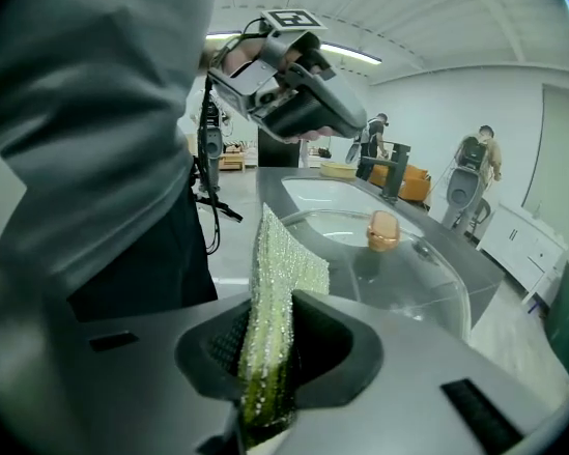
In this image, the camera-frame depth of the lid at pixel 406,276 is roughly 0.19 m.
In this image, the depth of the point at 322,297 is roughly 0.09 m.
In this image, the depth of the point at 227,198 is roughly 2.39 m.
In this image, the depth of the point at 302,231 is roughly 0.27 m.
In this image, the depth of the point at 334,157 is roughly 4.24 m.
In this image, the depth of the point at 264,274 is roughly 0.10 m.
